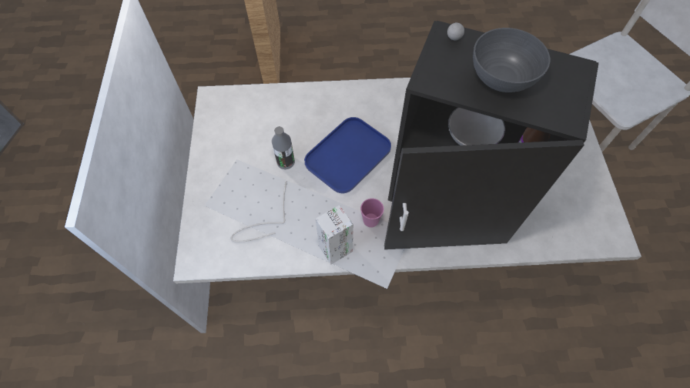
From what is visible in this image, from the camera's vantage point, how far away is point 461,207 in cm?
121.8

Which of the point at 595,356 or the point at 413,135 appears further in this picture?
the point at 595,356

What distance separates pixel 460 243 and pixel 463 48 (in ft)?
1.983

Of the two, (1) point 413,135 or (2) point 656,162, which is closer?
(1) point 413,135

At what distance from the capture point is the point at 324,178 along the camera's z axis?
1580 millimetres

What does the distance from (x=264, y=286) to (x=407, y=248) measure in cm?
88.2

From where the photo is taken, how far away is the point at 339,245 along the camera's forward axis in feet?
4.392

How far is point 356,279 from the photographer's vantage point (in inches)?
82.83

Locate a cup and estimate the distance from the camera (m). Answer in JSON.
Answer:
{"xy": [371, 212], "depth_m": 1.506}

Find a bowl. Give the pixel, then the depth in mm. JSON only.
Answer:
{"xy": [474, 128], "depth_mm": 1330}

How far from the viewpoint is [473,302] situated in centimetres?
205.2

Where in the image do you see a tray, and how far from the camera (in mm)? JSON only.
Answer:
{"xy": [347, 155], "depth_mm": 1625}

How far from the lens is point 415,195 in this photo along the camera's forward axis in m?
1.144

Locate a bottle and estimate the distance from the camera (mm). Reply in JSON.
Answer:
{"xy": [283, 148], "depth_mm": 1491}

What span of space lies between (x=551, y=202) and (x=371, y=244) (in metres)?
0.618

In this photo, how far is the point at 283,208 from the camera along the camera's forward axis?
1522 mm

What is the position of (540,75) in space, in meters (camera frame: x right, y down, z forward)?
(0.414, -0.251, 0.983)

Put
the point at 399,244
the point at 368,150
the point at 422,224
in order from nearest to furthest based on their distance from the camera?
the point at 422,224
the point at 399,244
the point at 368,150

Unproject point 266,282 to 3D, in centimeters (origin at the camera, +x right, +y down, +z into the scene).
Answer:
(-35.3, 39.8, 210.0)

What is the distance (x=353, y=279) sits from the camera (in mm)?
2104

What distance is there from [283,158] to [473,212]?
0.644m
